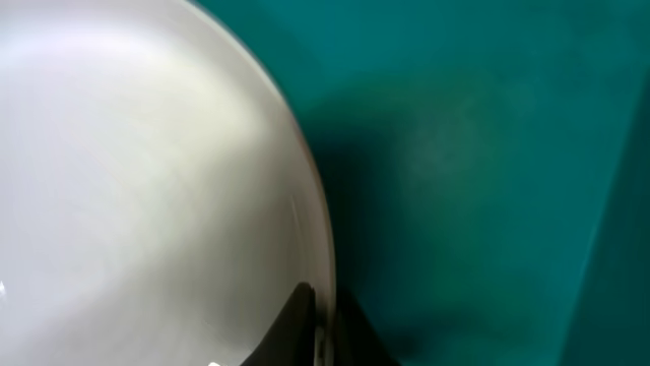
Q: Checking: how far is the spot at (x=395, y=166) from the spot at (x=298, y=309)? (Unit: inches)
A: 2.0 in
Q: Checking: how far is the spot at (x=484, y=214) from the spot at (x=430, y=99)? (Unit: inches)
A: 1.5 in
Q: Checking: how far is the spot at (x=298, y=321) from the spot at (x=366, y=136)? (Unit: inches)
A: 2.2 in
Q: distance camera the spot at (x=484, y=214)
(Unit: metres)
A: 0.098 m
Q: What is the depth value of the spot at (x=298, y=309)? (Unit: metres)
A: 0.076 m
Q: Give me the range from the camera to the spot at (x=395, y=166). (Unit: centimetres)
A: 10.1 cm
